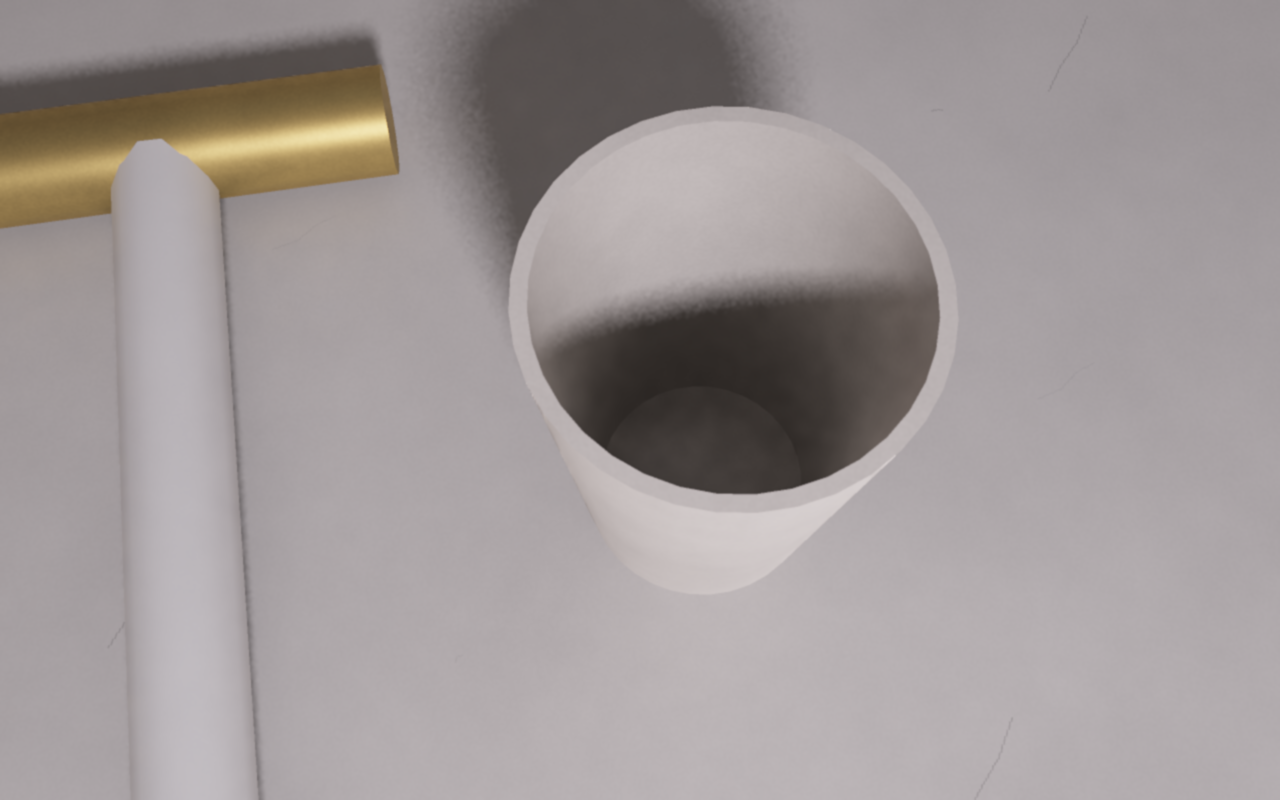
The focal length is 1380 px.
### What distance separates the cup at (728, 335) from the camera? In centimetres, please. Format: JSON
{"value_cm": 30.4}

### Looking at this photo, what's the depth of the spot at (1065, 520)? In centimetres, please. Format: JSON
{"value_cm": 31.9}

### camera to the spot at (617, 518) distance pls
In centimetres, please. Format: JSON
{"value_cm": 25.3}

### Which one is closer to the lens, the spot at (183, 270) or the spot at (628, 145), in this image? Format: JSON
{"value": "spot at (628, 145)"}

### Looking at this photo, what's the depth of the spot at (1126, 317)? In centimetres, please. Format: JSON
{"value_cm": 33.8}

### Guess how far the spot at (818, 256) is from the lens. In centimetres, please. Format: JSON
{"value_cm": 26.6}

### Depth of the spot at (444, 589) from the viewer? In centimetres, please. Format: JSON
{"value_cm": 31.1}

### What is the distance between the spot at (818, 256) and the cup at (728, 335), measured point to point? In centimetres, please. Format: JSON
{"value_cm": 4.3}

